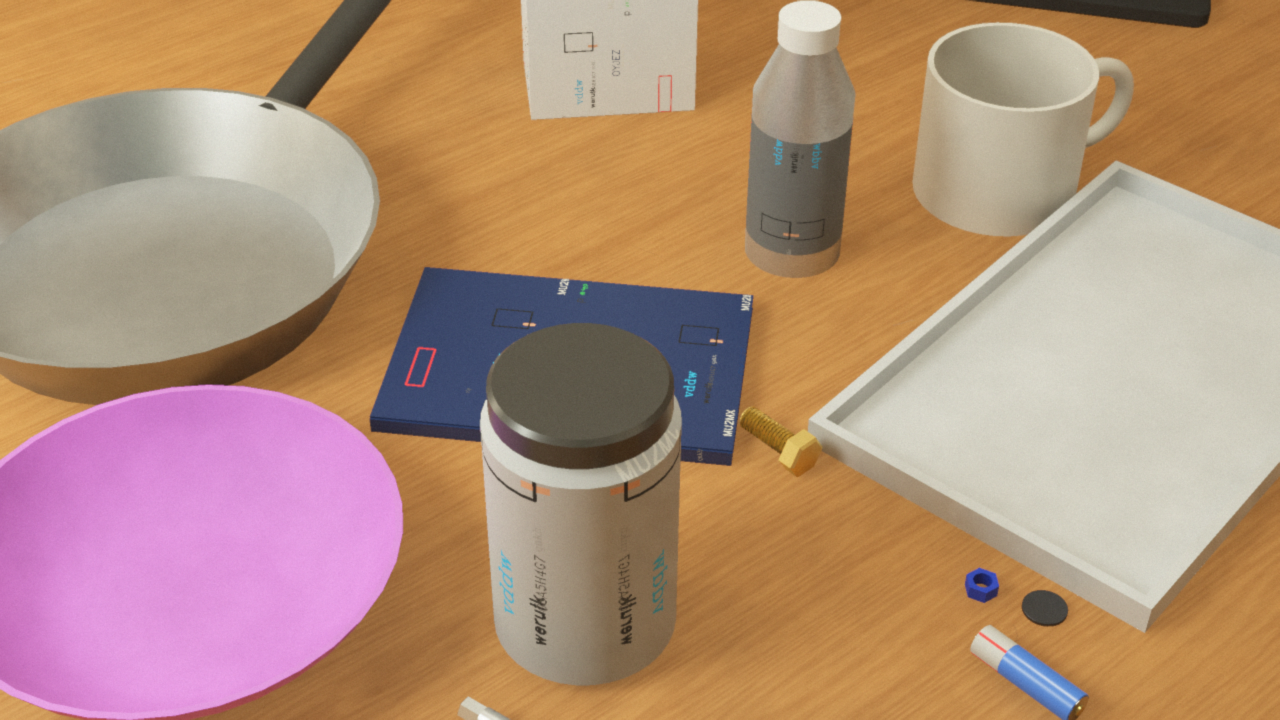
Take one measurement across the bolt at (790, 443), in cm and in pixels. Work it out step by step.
Actual size ≈ 4.2 cm
Endpoints: (751, 406), (813, 465)
Apparent size = sqrt((813 - 751)^2 + (465 - 406)^2) = 86 px
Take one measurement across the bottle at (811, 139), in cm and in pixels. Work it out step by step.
Actual size ≈ 5.0 cm
Endpoints: (751, 134), (850, 143)
Apparent size = sqrt((850 - 751)^2 + (143 - 134)^2) = 99 px
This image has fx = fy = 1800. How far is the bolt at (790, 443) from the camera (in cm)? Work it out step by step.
Depth = focal length * actual size / apparent size = 1800 * 4.2 / 86 = 87.9 cm
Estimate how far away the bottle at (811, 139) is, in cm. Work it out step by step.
Depth = focal length * actual size / apparent size = 1800 * 5.0 / 99 = 90.9 cm
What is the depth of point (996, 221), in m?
0.970
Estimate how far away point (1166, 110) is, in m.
1.073
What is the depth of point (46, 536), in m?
0.779
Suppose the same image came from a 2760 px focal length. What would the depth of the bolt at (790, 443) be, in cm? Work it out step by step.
Depth = focal length * actual size / apparent size = 2760 * 4.2 / 86 = 134.8 cm
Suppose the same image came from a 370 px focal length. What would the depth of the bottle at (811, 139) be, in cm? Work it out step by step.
Depth = focal length * actual size / apparent size = 370 * 5.0 / 99 = 18.7 cm
